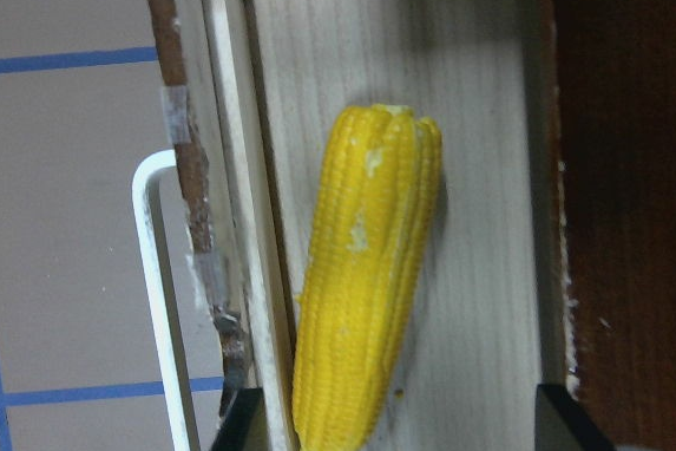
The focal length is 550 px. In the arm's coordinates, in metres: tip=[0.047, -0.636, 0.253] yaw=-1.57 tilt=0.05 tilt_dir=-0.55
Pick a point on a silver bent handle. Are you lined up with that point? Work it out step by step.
Silver bent handle: at (145, 185)
Where the gripper would land: (378, 327)
Offset right in the image ≈ -0.104 m
Offset up in the image ≈ 0.065 m
Image right, in the arm's axes = (cos(yaw), sin(yaw)) = (cos(-1.57), sin(-1.57)) = (0.001, -1.000)
Image up, in the arm's axes = (-sin(yaw), cos(yaw)) = (1.000, 0.001)
Move = offset right × image right + offset up × image up = -0.104 × (0.001, -1.000) + 0.065 × (1.000, 0.001) = (0.065, 0.104) m
New position = tip + move = (0.047, -0.636) + (0.065, 0.104) = (0.112, -0.532) m
Length of the move = √(0.065² + 0.104²) = 0.123 m
Lined up (within 0.02 m)? 0.123 ≥ 0.02, so no
